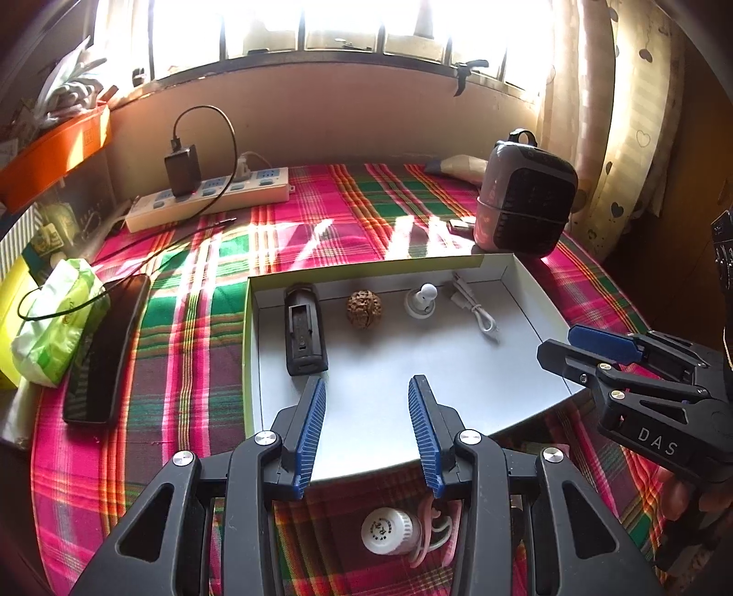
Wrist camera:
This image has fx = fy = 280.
Compared with the surface at (429, 344), the surface at (206, 186) is farther from the lens by 5 inches.
Compared with the surface at (253, 417), the surface at (494, 197) is farther from the lens by 4 inches.
Compared with the surface at (437, 542), the surface at (430, 204) is farther from the lens by 10 inches.
The photo places the surface at (553, 275) at a depth of 12 inches.
The real-world distance between the surface at (494, 197) and the surface at (437, 542) is approximately 11 inches.
The surface at (206, 186) and the surface at (553, 275) are 19 inches apart.
